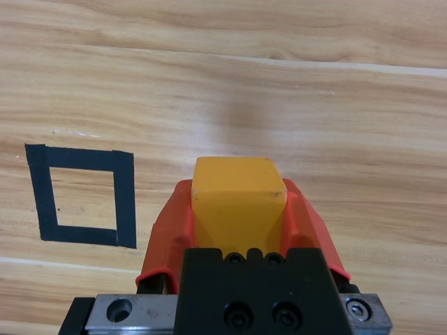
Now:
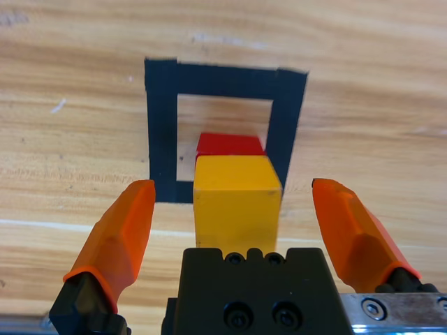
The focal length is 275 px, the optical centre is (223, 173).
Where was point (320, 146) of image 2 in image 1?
[155, 203]
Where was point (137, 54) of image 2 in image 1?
[19, 141]
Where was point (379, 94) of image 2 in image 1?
[187, 167]
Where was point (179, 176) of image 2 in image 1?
[60, 222]
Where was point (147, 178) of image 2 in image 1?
[37, 222]
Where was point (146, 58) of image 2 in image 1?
[25, 144]
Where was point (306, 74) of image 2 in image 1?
[132, 153]
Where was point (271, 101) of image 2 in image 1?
[112, 172]
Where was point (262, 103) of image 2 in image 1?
[107, 173]
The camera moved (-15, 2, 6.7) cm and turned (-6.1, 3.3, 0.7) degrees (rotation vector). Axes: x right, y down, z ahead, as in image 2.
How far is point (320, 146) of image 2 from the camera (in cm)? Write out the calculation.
Same point in image 1: (155, 203)
Lens distortion: small
With the camera's turn undone = (155, 203) rotated by (6.1, -3.3, -0.7) degrees = (139, 175)
Parallax in x = 139 - 320 = -181 px
Pixels from centre = 139 - 223 = -84 px
Depth = (focal length * move right - pixels from centre * move ahead) / parallax = (275 * (-15) - (-84) * 6.7) / (-181) = (-4125 - (-562.8)) / (-181) = -3562.2 / (-181) = 19.7 cm
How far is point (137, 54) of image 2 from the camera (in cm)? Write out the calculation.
Same point in image 1: (19, 141)
Lens distortion: small
With the camera's turn undone = (19, 141) rotated by (6.1, -3.3, -0.7) degrees = (-11, 111)
Parallax in x = -11 - 137 = -148 px
Pixels from centre = -11 - 223 = -234 px
Depth = (focal length * move right - pixels from centre * move ahead) / parallax = (275 * (-15) - (-234) * 6.7) / (-148) = (-4125 - (-1567.8)) / (-148) = -2557.2 / (-148) = 17.3 cm
